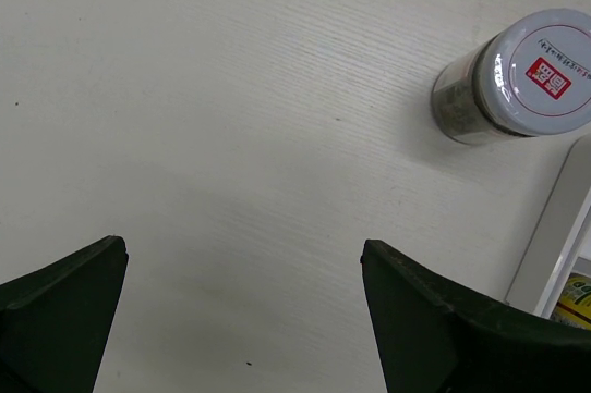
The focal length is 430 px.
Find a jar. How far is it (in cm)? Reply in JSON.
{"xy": [540, 81], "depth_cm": 20.8}
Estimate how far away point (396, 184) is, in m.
0.31
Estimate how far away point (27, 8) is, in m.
0.33
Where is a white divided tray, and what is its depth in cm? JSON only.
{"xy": [574, 234], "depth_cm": 26.3}
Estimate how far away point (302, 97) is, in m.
0.31
